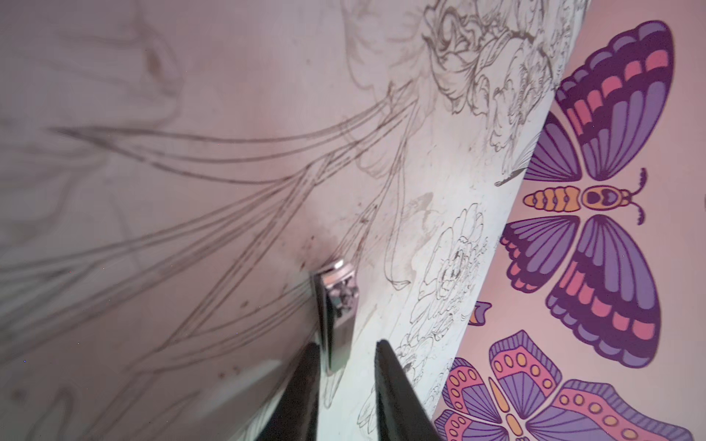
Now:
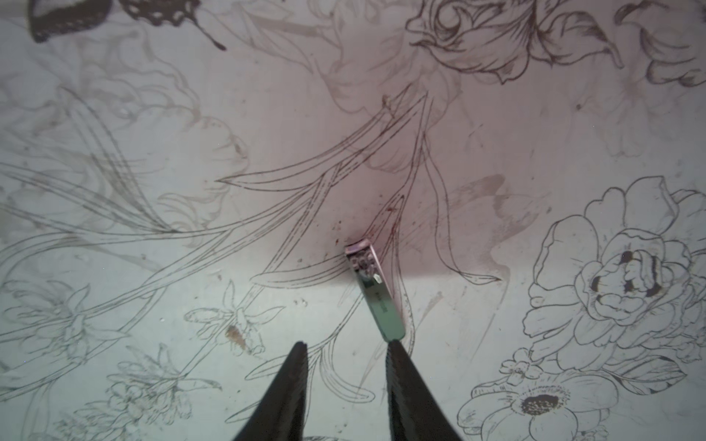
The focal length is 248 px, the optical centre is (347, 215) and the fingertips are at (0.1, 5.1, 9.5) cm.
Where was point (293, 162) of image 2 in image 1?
[272, 136]
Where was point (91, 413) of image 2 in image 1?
out of view
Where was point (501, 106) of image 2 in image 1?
[447, 133]
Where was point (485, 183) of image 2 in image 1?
[424, 199]
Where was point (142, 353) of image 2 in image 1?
out of view
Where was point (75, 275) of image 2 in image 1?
out of view
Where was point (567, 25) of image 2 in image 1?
[482, 85]
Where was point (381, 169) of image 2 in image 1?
[367, 171]
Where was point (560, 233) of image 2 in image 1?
[441, 241]
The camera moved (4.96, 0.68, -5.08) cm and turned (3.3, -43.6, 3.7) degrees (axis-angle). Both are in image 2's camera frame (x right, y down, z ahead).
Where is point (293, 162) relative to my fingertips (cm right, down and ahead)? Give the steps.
Match in image 1: (272, 136)
Lens distortion: small
With the camera's turn undone = (272, 136) rotated by (-3.3, 43.6, -3.7) degrees = (467, 146)
Shift in x = 467 - 293 = 174 px
Pixels from centre = 467 - 347 = 120 px
Depth = (focal length * move right - pixels from centre * move ahead) / shift = (248 * 4.96 - 120 * (-5.08)) / 174 = (1230.08 - (-609.6)) / 174 = 1839.68 / 174 = 10.6 cm
Right of the camera ≈ -2.3 cm
Down from the camera ≈ -2.1 cm
From the fingertips = (right, down, depth) - fingertips = (-2.3, -2.1, 10.6) - (0.1, 5.1, 9.5) = (-2.4, -7.2, 1.1) cm
If I closed now, would that point be between the fingertips? no
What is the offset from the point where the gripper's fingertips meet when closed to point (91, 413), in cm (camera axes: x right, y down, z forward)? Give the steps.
Match in image 1: out of view, so can't triangulate
Estimated depth ≈ 12.9 cm
Right of the camera ≈ -13.4 cm
Down from the camera ≈ 9.7 cm
From the fingertips = (right, down, depth) - fingertips = (-13.4, 9.7, 12.9) - (0.1, 5.1, 9.5) = (-13.5, 4.6, 3.4) cm
If I closed now, would that point be between the fingertips? no
